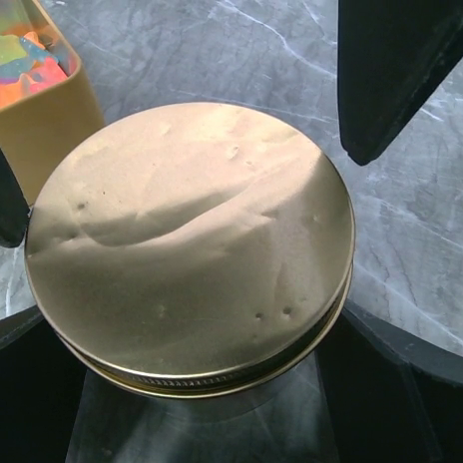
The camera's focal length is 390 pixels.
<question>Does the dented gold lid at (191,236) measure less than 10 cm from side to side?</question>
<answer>Yes.</answer>
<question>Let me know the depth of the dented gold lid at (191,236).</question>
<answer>3.6 in.</answer>
